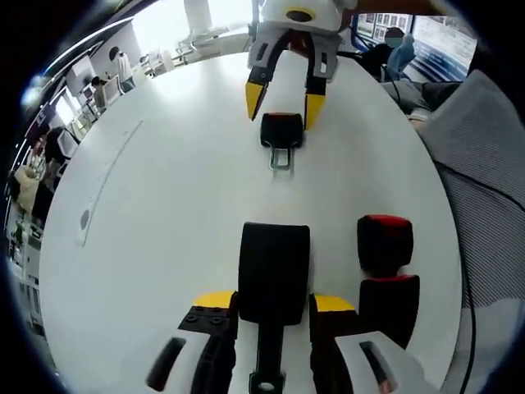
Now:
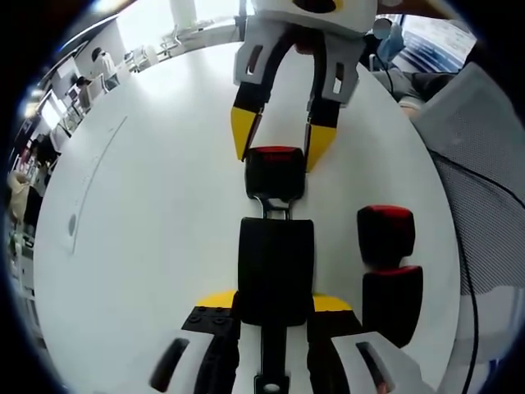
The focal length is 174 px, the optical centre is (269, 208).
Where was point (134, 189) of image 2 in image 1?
[147, 187]
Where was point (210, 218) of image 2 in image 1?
[218, 219]
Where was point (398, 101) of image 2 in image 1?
[407, 111]
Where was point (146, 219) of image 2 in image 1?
[158, 216]
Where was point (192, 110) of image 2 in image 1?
[206, 116]
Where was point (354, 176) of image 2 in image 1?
[358, 186]
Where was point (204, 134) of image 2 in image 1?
[217, 139]
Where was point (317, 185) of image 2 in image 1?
[321, 192]
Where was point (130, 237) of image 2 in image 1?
[141, 232]
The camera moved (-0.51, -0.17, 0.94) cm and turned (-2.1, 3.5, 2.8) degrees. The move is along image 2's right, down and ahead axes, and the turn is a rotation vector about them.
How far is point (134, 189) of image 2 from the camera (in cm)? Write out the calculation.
Same point in image 1: (147, 187)
Lens distortion: too large to triangulate
Depth ≈ 15.4 cm
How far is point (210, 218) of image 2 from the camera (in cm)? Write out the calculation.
Same point in image 1: (218, 219)
Lens distortion: small
With the camera's turn undone = (218, 219) rotated by (2.1, -3.5, -2.8) degrees = (207, 216)
Disparity in x = 207 - 210 = -3 px, too small to triangulate
Depth ≈ 14.3 cm
